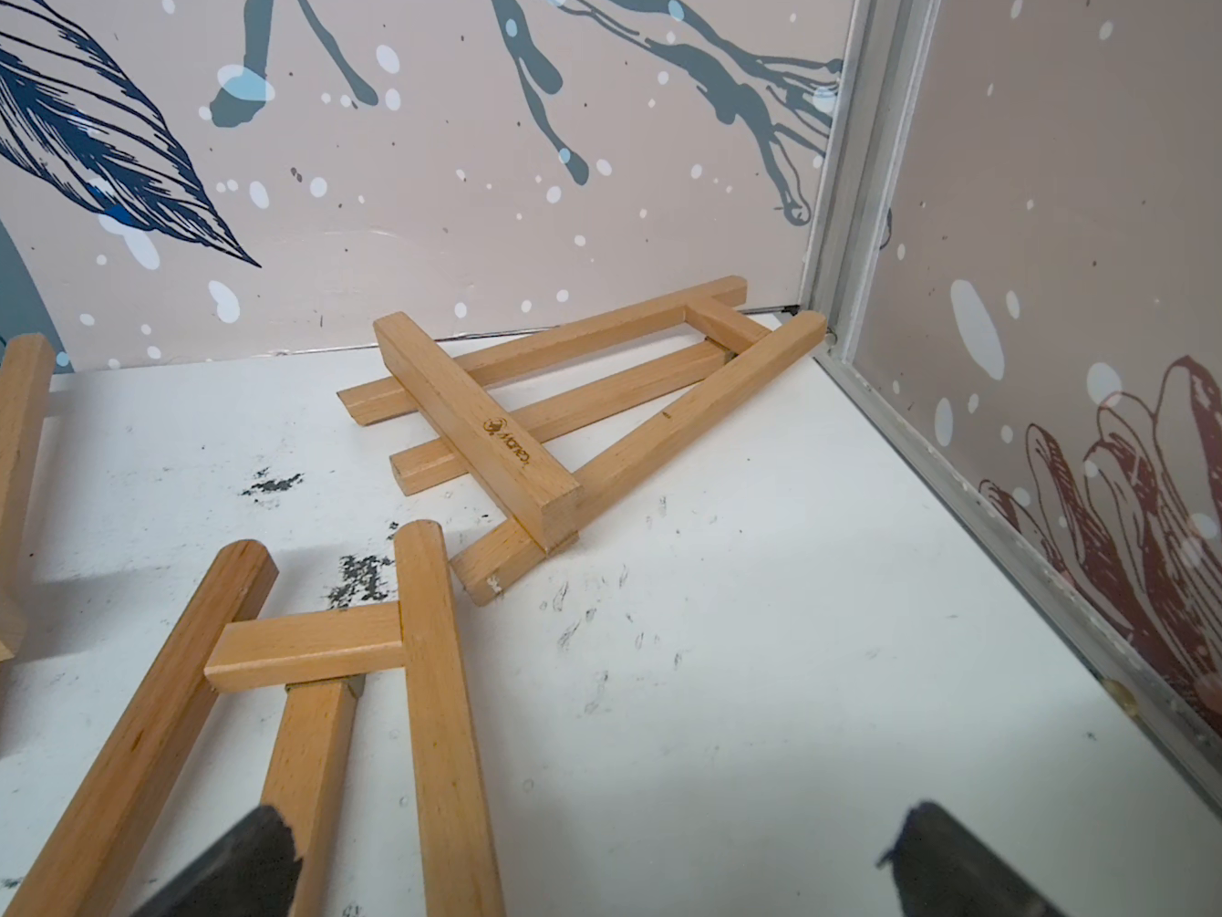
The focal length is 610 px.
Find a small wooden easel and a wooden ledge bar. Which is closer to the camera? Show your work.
Small wooden easel: pixel (488, 443), depth ≈ 26.1 cm
Wooden ledge bar: pixel (324, 645), depth ≈ 20.7 cm
Compare the depths: 20.7 < 26.1
Closer: wooden ledge bar
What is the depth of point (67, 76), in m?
0.359
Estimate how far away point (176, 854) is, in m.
0.188
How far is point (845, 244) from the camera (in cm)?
46.8
